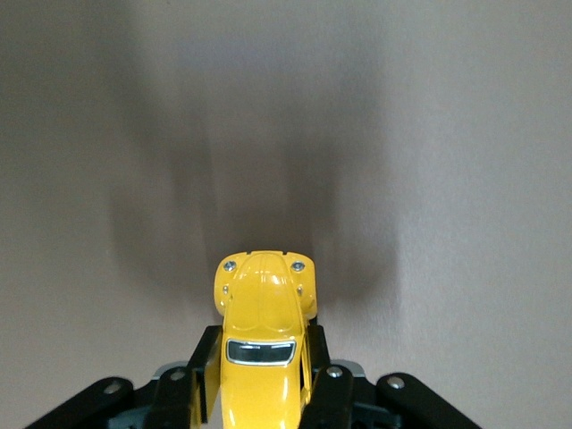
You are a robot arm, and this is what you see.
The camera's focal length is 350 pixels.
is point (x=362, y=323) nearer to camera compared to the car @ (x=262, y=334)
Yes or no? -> no
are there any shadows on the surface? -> yes, there are soft dark shadows on it.
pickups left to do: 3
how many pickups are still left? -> there are 3 pickups left.
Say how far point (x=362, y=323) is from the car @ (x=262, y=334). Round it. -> 6 centimetres
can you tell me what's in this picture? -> a shiny yellow toy car sits between the black fingers of a gripper, in front of a plain grey surface.
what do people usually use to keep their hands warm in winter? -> gloves or mittens
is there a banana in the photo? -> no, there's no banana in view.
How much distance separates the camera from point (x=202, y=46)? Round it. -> 16 centimetres
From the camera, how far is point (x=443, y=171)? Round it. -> 16 centimetres
